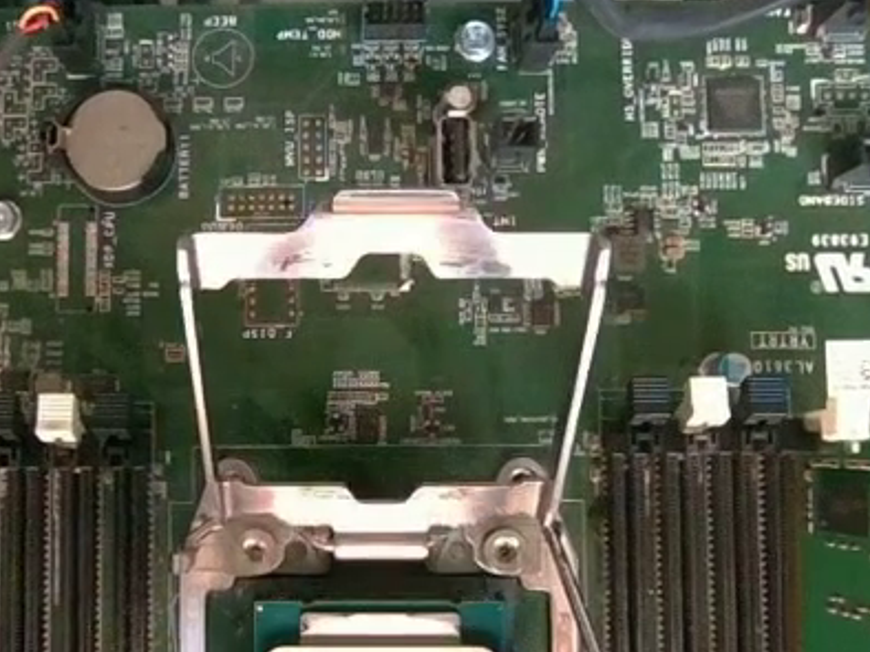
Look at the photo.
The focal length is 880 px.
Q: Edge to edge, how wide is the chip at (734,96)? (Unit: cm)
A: 1.1 cm
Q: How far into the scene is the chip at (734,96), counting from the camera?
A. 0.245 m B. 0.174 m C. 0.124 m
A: B. 0.174 m
